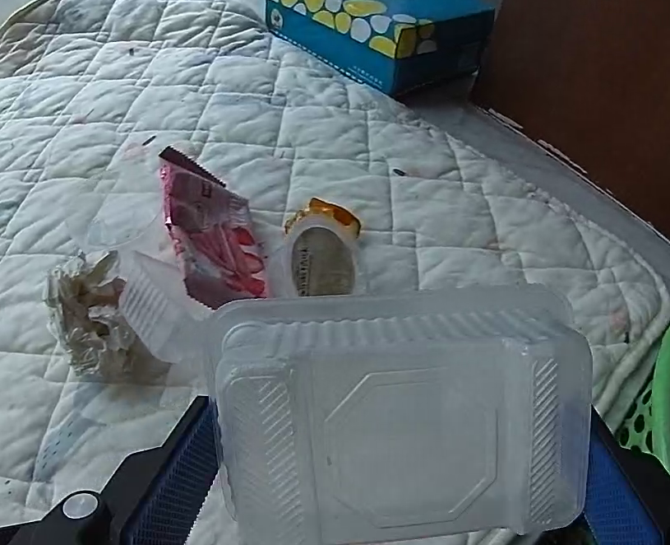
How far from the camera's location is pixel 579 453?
0.312ft

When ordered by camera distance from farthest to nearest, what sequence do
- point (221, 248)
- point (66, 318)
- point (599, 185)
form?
point (599, 185) → point (221, 248) → point (66, 318)

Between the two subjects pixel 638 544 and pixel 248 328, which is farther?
pixel 248 328

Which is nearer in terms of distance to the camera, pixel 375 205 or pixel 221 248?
pixel 221 248

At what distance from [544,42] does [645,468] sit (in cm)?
43.1

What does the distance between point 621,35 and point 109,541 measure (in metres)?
0.46

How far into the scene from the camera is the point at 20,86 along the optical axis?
1.485 feet

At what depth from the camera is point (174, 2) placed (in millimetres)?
536

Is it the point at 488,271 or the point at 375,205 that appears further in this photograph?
the point at 375,205

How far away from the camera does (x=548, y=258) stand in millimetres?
355

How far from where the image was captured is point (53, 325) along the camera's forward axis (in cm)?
23.9

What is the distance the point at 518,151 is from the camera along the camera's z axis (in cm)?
45.6

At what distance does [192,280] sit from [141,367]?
7.0 cm

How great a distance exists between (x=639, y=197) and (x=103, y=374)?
453 mm

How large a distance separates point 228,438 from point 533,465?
6.5 cm

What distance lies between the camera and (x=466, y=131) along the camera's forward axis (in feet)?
1.53

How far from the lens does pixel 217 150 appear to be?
40.0 cm

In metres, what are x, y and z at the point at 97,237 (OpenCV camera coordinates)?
(-0.169, -0.024, 0.331)

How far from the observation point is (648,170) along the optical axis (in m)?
0.38

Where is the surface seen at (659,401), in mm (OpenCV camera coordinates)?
(169, 69, 220)

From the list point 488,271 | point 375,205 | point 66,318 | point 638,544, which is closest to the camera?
point 638,544

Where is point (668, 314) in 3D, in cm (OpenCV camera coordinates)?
(25.4, 3.3, 32.7)

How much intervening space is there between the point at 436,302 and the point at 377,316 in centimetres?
1.4
